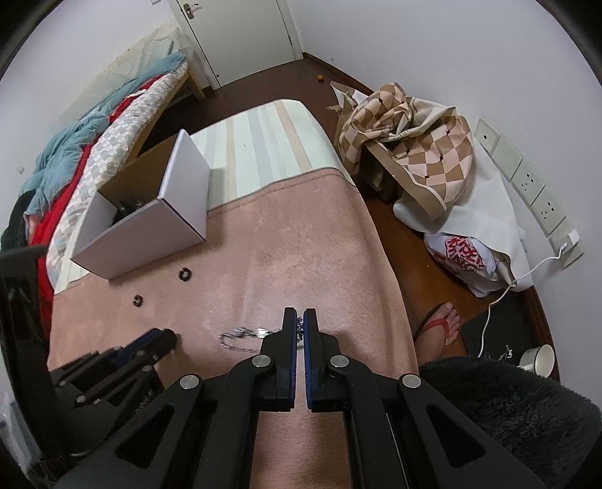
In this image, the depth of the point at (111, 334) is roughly 19.7cm.
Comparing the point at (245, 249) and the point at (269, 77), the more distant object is the point at (269, 77).
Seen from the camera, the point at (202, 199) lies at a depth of 23.2cm.
